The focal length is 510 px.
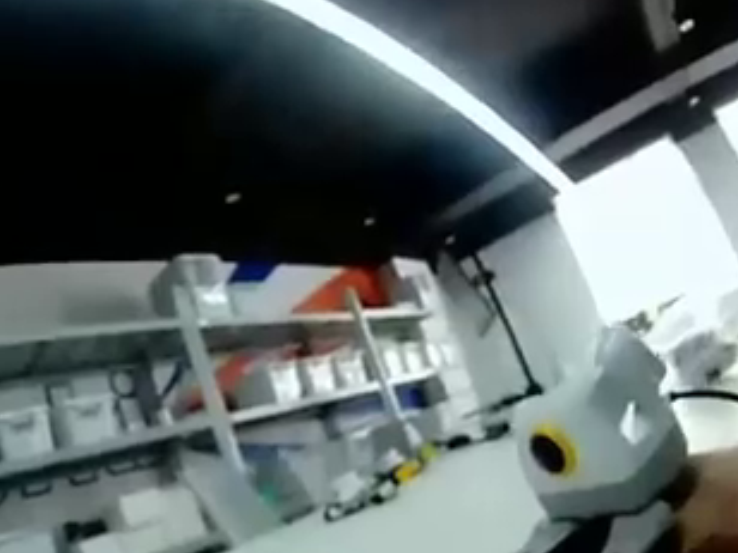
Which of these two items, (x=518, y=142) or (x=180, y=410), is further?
(x=518, y=142)

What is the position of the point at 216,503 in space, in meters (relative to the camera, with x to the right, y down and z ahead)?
(-0.503, 0.747, 1.512)

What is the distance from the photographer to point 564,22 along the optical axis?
10.086 ft

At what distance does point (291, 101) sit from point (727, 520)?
3007 mm

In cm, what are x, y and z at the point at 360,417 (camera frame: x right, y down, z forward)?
(-5.6, 105.6, 371.8)

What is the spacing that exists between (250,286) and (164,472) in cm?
138.0

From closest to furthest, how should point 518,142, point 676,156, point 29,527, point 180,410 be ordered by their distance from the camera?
point 29,527
point 180,410
point 518,142
point 676,156

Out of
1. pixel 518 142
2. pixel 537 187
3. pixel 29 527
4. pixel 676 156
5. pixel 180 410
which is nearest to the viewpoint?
pixel 29 527

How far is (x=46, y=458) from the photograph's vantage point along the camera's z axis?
66.02 inches

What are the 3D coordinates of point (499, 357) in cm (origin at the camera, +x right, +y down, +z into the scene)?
(126.4, 73.9, 474.9)

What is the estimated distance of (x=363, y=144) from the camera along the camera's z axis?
3.600m

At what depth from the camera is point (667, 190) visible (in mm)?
4391

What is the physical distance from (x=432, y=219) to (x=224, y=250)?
2.241 metres

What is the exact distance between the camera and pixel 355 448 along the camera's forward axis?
326.7 centimetres

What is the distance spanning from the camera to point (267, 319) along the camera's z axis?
119.68 inches

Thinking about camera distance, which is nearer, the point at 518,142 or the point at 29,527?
the point at 29,527

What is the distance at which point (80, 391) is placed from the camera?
7.791ft

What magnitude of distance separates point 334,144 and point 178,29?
1514mm

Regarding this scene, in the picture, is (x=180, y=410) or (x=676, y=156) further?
(x=676, y=156)

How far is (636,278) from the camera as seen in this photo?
4.550 m

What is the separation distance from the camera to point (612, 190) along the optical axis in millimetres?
4733

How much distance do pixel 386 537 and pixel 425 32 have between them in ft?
9.338

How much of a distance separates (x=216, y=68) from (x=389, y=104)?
1.275 m
